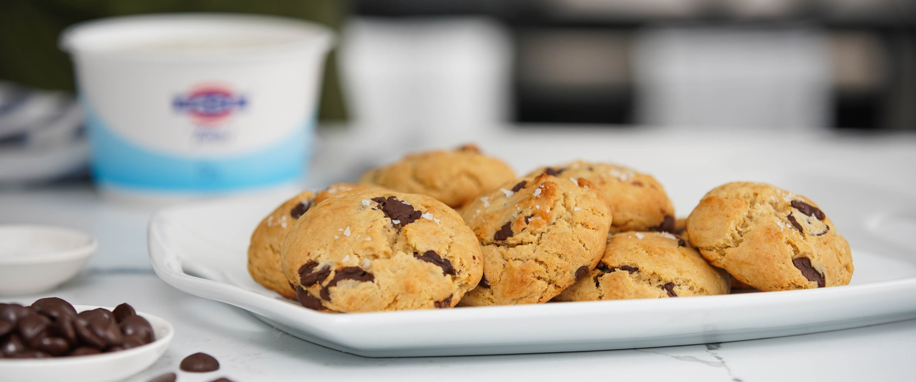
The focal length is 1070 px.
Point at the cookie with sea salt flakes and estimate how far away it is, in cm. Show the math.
Position in the image: (381, 253)
Endpoints: (280, 256), (480, 253)
Apparent span = √((480 − 280)² + (256 − 253)²) = 200 px
True span ≈ 6.4 cm
Distance from the camera = focal length × true span / apparent span = 1070 × 6.4 / 200 = 34.2 cm
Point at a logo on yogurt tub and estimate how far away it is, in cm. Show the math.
Position in the image: (210, 104)
Endpoints: (172, 105), (247, 103)
Apparent span = √((247 − 172)² + (105 − 103)²) = 75 px
True span ≈ 3.4 cm
Distance from the camera = focal length × true span / apparent span = 1070 × 3.4 / 75 = 48.5 cm
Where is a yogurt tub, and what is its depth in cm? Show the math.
Position in the image: (198, 100)
Endpoints: (80, 102), (317, 98)
Apparent span = √((317 − 80)² + (102 − 98)²) = 237 px
True span ≈ 11.1 cm
Distance from the camera = focal length × true span / apparent span = 1070 × 11.1 / 237 = 50.1 cm
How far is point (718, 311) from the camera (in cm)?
33.3
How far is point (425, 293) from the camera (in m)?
0.34
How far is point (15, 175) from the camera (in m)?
0.53
